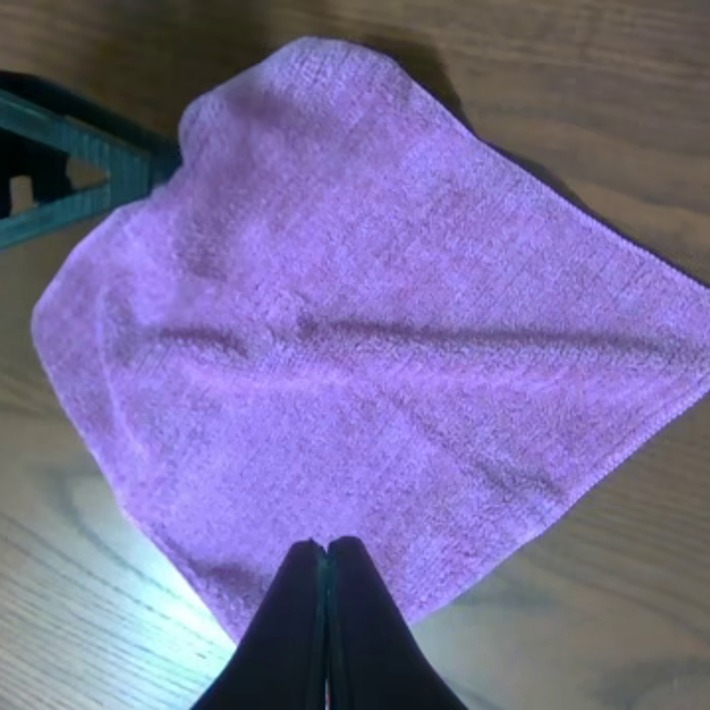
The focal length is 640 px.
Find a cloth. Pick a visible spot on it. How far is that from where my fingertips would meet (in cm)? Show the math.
Where the fingertips would meet: at (316, 587), depth: about 9.5 cm
Cloth: at (369, 352), depth: about 33.7 cm
Forward = object depth - fingertip depth = 33.7 - 9.5 = 24.2 cm
Right of the fingertips: about 2.8 cm
Down from the fingertips: about -3.5 cm
Total distance = sqrt(forward^2 + right^2 + down^2) = sqrt(24.2^2 + 2.8^2 + (-3.5)^2) = 24.6 cm
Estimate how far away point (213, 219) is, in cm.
37.0
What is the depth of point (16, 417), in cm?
40.7
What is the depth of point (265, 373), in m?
0.354
